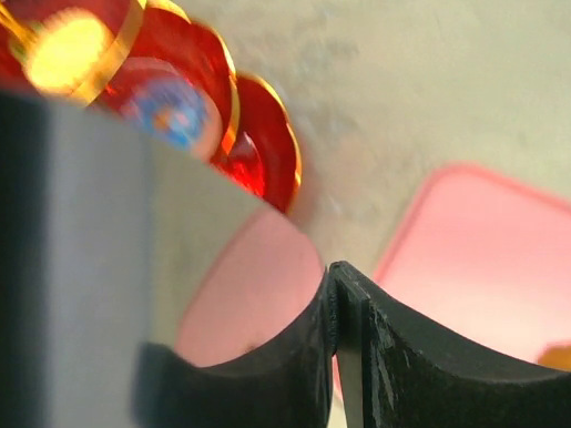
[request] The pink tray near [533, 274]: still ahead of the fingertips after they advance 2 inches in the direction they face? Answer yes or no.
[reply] yes
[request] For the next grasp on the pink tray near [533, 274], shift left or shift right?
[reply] right
